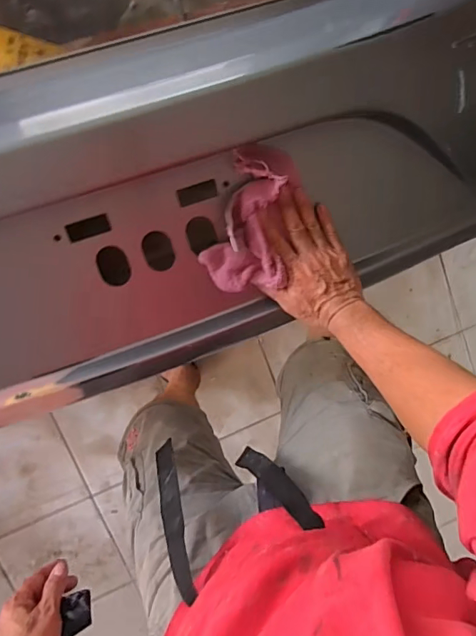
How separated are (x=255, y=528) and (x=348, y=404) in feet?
0.729

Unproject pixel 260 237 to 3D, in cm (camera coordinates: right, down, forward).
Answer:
(2.7, -9.8, 53.7)

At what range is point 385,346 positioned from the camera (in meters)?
0.478

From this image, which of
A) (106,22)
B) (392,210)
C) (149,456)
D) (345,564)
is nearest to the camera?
(345,564)

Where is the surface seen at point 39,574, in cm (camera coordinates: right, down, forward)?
(-24.7, 31.5, 61.7)

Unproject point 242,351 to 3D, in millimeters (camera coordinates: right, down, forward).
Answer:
(15, 87, 1313)

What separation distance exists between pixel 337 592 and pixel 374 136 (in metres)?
0.786

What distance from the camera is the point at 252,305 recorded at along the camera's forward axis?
2.063 ft

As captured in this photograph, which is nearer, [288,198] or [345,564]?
[345,564]

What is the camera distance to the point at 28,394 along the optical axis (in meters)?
0.574

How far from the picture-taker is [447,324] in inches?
53.76

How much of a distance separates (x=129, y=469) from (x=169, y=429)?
82 millimetres

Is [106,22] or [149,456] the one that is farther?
[149,456]

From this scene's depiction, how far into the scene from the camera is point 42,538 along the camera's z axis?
135.4 centimetres

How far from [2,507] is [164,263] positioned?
1.077 m

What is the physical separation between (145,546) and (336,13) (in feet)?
2.491

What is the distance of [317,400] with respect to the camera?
0.710 meters

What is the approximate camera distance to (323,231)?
0.571m

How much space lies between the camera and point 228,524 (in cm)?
59.0

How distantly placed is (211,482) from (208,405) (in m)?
0.649

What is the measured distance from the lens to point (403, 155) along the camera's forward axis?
840 mm

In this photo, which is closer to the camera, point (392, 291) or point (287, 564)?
point (287, 564)

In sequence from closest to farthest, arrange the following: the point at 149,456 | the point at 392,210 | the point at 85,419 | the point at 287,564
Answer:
the point at 287,564 < the point at 149,456 < the point at 392,210 < the point at 85,419
